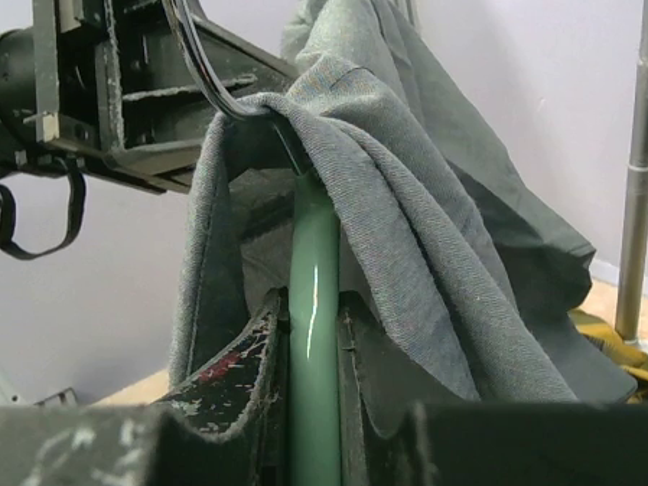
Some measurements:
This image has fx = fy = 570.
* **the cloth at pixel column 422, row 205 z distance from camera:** 12.9 centimeters
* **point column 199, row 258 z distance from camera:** 13.1 centimeters
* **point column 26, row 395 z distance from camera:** 83.9 centimeters
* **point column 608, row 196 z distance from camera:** 80.7 centimeters
